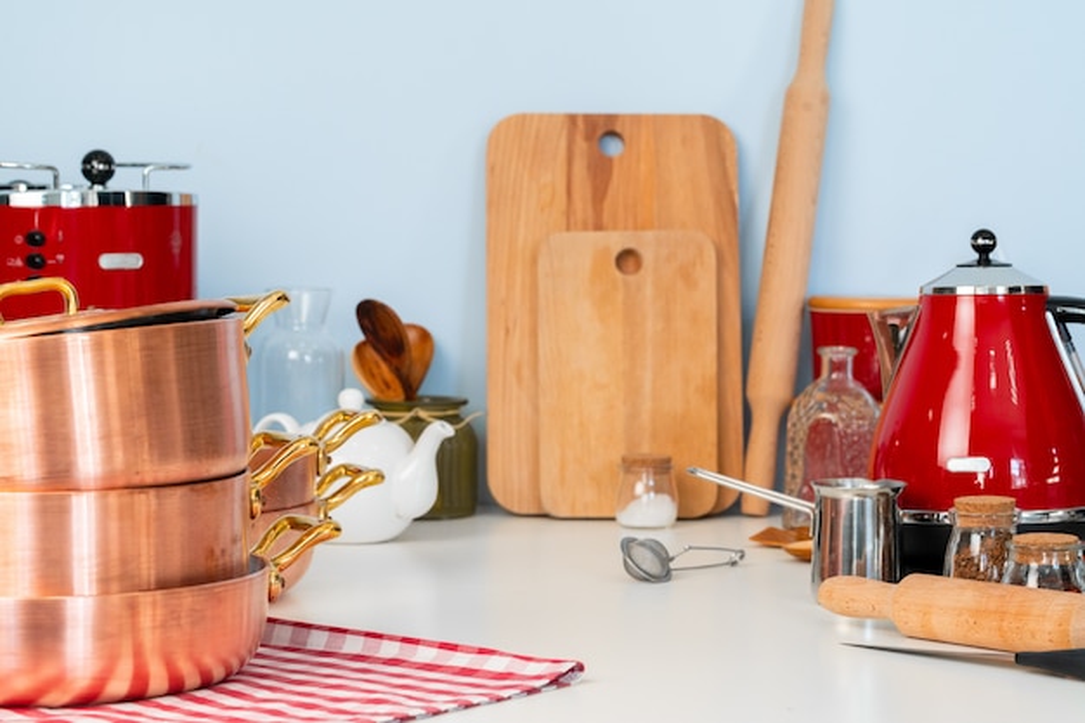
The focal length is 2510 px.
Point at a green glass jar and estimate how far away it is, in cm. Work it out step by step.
Pixel: (448, 451)
Edges: (418, 397), (472, 514)
Apparent span = sqrt((472 - 418)**2 + (514 - 397)**2) = 129 px
True span ~ 12.1 cm
Depth = focal length * true span / apparent span = 2510 * 12.1 / 129 = 235.4 cm
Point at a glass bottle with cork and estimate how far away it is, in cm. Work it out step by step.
Pixel: (827, 430)
Edges: (798, 527), (853, 347)
Apparent span = sqrt((853 - 798)**2 + (527 - 347)**2) = 188 px
True span ~ 17.2 cm
Depth = focal length * true span / apparent span = 2510 * 17.2 / 188 = 229.6 cm
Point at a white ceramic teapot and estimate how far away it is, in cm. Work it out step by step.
Pixel: (387, 458)
Edges: (272, 413), (425, 512)
Apparent span = sqrt((425 - 272)**2 + (512 - 413)**2) = 182 px
True span ~ 16.3 cm
Depth = focal length * true span / apparent span = 2510 * 16.3 / 182 = 224.8 cm
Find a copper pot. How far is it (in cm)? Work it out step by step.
Pixel: (314, 508)
Edges: (259, 553), (364, 468)
Apparent span = sqrt((364 - 259)**2 + (553 - 468)**2) = 135 px
True span ~ 10.1 cm
Depth = focal length * true span / apparent span = 2510 * 10.1 / 135 = 187.8 cm
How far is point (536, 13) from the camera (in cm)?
242.9
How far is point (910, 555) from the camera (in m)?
1.984
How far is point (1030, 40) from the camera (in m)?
2.354
